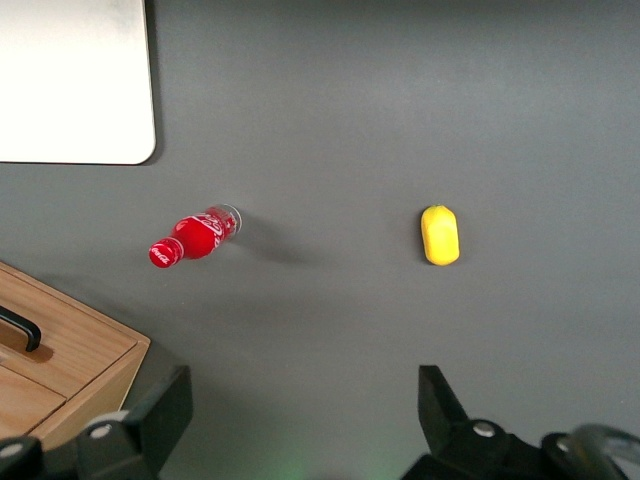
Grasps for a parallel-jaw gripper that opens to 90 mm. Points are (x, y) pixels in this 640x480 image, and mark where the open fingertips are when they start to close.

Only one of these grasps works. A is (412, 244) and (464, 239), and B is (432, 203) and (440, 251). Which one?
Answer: A

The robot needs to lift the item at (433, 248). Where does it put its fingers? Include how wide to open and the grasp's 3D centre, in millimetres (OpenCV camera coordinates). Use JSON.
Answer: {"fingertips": [[414, 236], [459, 230]], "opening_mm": 61, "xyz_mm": [152, -9, 522]}

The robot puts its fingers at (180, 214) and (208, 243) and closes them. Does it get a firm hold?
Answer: No

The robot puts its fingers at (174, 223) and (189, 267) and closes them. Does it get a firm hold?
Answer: Yes

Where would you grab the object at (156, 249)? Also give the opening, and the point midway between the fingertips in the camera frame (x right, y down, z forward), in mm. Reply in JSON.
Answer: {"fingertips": [[161, 228], [187, 267]], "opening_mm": 49, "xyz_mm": [-159, 8, 408]}

